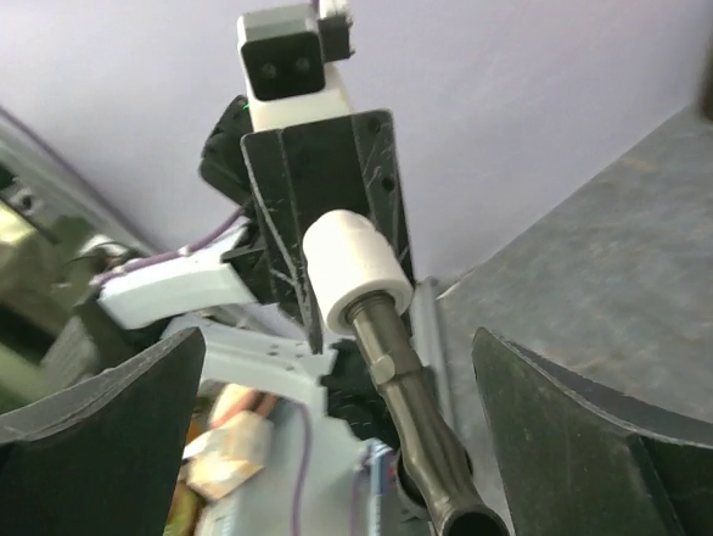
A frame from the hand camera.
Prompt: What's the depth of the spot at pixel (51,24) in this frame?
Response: 621 mm.

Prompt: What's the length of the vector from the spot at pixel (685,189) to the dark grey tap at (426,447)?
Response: 496 mm.

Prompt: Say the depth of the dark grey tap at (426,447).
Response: 152 mm.

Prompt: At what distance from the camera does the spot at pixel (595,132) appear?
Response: 684 mm.

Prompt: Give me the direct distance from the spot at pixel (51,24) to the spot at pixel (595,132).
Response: 762 mm.

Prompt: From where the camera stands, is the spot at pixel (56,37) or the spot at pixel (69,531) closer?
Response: The spot at pixel (69,531).

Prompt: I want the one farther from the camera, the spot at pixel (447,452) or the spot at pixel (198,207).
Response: The spot at pixel (198,207).

